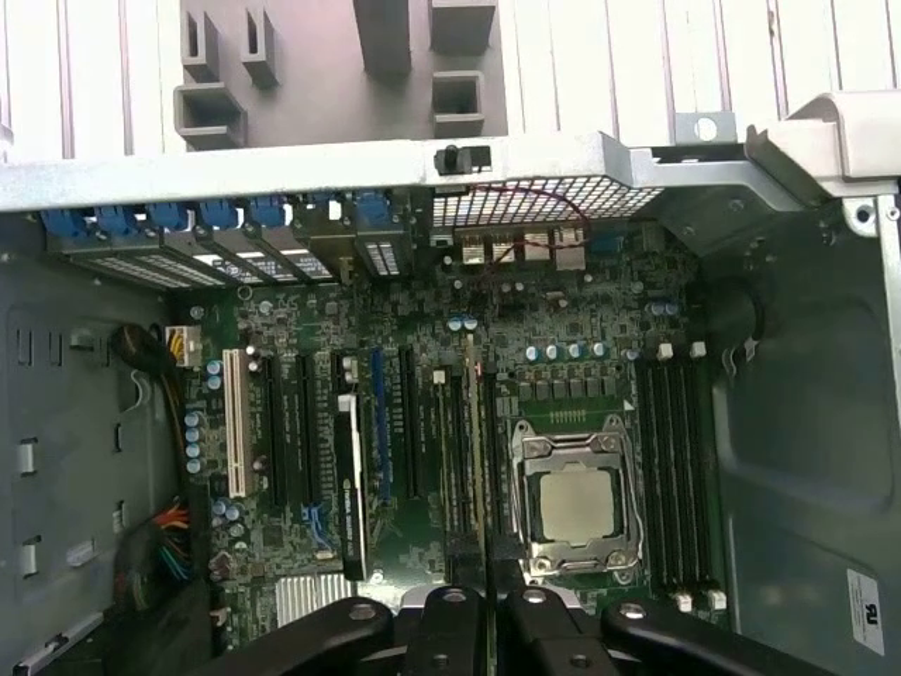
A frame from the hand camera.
* **the CPU socket depth value:** 33.1 centimetres.
* **the CPU socket breadth:** 7.2 centimetres.
